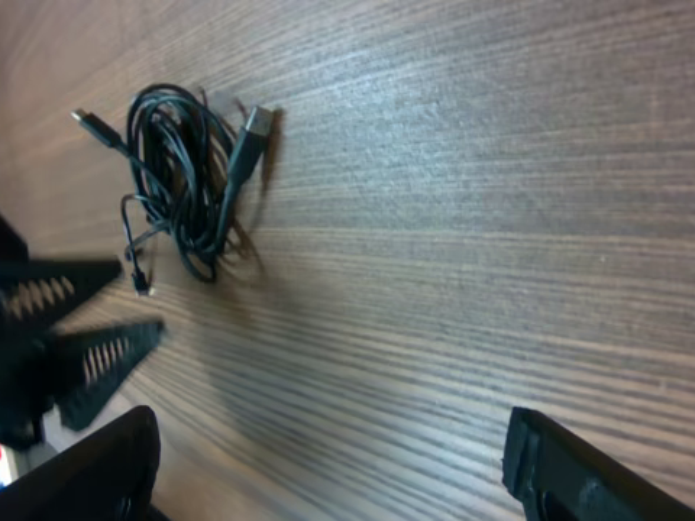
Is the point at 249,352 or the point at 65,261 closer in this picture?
the point at 65,261

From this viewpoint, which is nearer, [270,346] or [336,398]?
[336,398]

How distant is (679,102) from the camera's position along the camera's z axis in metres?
0.13

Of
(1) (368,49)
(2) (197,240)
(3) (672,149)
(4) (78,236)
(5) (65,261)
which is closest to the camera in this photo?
(3) (672,149)

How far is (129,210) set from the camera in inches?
14.57

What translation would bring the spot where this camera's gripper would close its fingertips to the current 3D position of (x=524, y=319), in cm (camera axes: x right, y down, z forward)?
(6.5, -1.4, 7.2)

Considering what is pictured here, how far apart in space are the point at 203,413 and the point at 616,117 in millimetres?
318

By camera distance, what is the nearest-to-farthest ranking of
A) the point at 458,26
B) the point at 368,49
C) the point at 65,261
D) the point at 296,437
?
1. the point at 458,26
2. the point at 368,49
3. the point at 65,261
4. the point at 296,437

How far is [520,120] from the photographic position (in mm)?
157

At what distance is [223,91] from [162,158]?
2.75 inches

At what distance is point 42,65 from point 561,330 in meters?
0.52

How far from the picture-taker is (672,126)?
0.13 m

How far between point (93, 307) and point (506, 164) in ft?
1.46

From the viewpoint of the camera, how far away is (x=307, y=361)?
0.25m

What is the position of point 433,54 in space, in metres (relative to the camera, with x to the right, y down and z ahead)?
(0.032, -0.076, 0.173)

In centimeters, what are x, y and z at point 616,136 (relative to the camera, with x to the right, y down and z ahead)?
(7.9, -3.7, 13.9)

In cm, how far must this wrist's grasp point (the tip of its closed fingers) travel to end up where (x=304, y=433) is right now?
18.4

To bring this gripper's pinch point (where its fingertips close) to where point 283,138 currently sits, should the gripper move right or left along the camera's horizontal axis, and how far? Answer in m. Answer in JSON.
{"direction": "left", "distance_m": 0.030}

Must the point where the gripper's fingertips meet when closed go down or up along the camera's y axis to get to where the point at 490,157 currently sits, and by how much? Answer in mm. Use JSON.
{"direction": "up", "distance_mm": 71}

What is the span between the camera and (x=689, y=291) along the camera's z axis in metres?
0.13

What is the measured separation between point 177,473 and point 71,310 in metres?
0.24

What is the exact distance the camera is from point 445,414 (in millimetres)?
198

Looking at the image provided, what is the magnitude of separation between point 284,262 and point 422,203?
0.09 meters

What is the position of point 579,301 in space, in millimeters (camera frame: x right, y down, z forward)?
(76, 13, 154)

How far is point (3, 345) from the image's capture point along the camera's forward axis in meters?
0.20

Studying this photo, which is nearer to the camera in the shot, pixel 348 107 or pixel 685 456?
pixel 685 456

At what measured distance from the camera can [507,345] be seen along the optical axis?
17.4 centimetres
